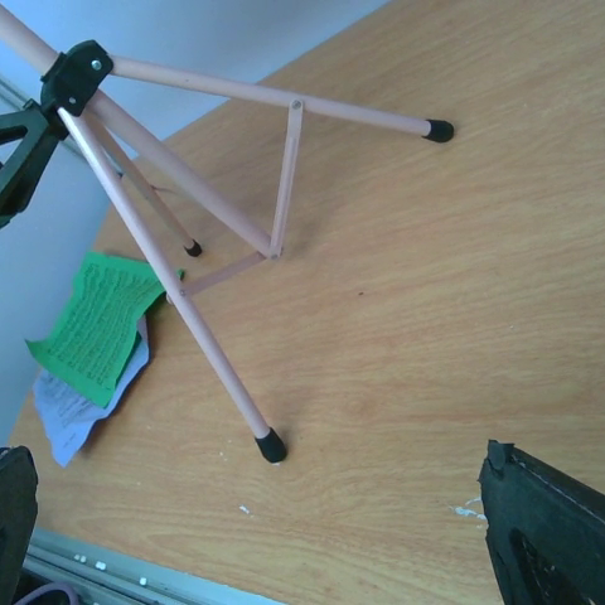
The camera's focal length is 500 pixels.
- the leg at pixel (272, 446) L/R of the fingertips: right
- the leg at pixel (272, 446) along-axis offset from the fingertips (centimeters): 23
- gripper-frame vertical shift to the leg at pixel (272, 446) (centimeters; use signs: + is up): -21
